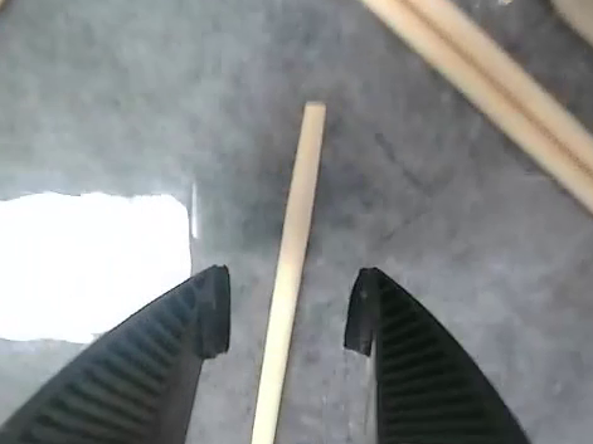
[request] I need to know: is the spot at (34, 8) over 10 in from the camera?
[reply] no
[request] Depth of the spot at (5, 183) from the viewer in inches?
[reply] 5.2
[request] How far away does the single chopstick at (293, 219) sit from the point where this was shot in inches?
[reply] 5.4
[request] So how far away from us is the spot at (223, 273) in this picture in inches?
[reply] 5.2
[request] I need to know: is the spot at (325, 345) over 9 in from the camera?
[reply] no
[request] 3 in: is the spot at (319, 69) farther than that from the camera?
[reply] yes
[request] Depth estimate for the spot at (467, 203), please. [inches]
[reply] 5.3
